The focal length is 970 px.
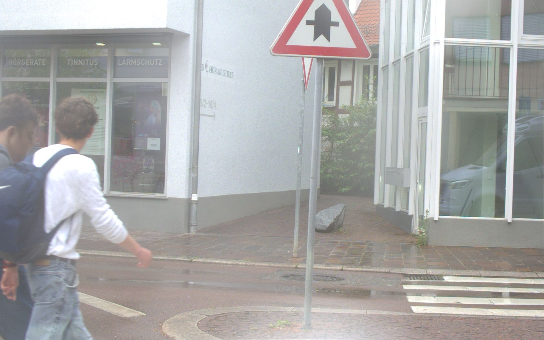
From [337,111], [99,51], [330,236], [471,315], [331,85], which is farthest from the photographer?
[337,111]

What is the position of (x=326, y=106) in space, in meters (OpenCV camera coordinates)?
(1.43, -1.50, 24.55)

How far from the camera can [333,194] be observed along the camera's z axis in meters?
26.4

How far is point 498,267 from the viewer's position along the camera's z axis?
13787 millimetres

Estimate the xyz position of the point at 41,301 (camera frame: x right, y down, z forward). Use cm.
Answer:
(-106, 62, 450)

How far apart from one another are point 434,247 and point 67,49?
7.75 metres

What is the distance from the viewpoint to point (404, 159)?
1980 centimetres

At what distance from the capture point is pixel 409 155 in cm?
1859

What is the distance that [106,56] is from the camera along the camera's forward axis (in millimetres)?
18469

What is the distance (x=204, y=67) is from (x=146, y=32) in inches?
45.6

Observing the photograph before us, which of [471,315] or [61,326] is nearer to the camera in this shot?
[61,326]

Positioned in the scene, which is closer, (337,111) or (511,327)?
(511,327)

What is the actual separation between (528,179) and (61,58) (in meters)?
9.71

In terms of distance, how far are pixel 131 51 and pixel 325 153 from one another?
25.2 feet

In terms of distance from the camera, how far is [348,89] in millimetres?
29178

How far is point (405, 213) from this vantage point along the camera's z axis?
736 inches

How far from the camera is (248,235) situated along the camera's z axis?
16830 millimetres

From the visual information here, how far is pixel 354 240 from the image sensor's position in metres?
16.6

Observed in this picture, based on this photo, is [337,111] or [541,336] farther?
[337,111]

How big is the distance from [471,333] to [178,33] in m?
9.44

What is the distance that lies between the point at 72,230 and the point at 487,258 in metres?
12.5

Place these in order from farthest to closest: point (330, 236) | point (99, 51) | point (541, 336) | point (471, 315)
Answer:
1. point (99, 51)
2. point (330, 236)
3. point (471, 315)
4. point (541, 336)

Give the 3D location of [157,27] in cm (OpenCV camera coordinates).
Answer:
(-183, -224, 1578)
